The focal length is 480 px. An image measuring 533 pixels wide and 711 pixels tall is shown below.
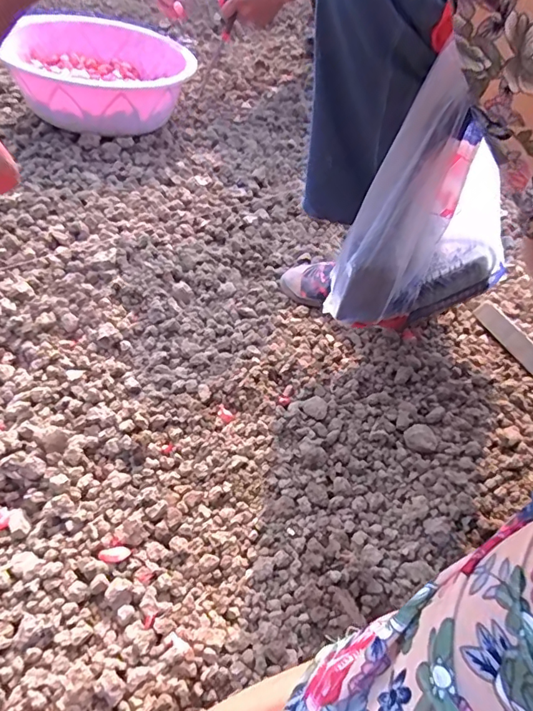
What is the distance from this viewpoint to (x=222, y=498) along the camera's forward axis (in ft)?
1.556

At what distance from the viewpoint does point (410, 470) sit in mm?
513

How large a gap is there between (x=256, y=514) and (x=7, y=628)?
0.225 m

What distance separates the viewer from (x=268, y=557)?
0.440m

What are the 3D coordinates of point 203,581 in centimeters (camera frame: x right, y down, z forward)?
(-5.6, 20.1, 42.4)

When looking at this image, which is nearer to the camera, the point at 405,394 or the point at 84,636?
the point at 84,636

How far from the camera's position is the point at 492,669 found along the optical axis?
0.488ft

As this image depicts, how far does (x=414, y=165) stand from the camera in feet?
1.418

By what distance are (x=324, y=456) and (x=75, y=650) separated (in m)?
0.283

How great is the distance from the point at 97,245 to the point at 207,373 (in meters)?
0.283

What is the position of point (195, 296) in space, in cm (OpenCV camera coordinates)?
(-9.9, -8.2, 66.4)

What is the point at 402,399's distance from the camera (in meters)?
0.578

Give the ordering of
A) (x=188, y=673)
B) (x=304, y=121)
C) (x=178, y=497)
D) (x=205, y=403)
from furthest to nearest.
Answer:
(x=304, y=121) → (x=205, y=403) → (x=178, y=497) → (x=188, y=673)

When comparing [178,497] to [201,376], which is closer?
[178,497]

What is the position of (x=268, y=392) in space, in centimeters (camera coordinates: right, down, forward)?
(0.2, 4.3, 55.6)

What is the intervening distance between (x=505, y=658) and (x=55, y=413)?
48.6 centimetres

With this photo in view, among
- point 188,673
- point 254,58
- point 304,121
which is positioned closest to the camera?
point 188,673

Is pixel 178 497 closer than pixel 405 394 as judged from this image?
Yes

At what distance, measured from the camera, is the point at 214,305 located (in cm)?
65.3

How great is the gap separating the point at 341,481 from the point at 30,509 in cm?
30.6

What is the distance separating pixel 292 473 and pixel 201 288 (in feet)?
1.002

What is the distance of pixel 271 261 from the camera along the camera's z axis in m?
0.739

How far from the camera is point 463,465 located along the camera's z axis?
0.522 metres
